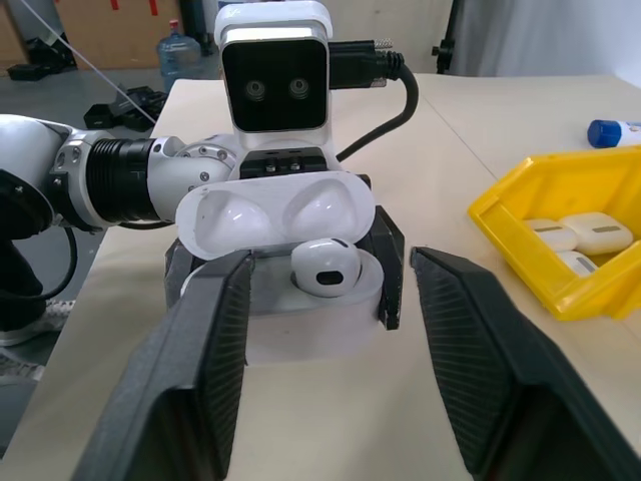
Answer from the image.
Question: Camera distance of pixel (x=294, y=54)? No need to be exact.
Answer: 15 cm

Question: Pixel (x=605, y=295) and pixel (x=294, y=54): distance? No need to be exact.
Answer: 26 cm

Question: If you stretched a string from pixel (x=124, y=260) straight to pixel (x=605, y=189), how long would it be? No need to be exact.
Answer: 43 cm

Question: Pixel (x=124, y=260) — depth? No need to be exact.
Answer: 32 cm

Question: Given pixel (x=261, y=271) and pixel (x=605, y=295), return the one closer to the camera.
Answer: pixel (x=261, y=271)

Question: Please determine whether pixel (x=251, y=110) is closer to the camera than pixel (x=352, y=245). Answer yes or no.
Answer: no

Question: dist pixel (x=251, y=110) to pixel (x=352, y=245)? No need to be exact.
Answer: 10 cm

